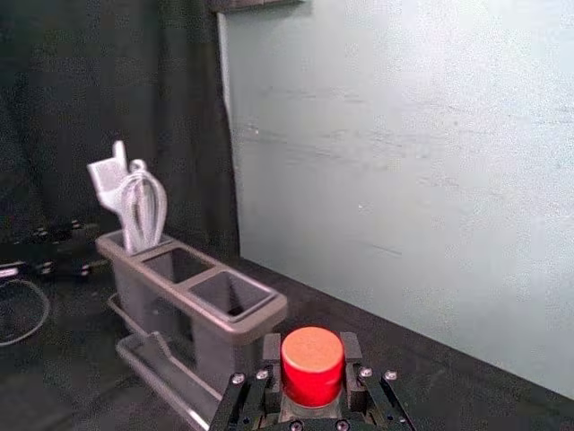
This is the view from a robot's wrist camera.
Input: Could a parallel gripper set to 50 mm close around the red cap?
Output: yes
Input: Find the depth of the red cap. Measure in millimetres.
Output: approx. 144 mm
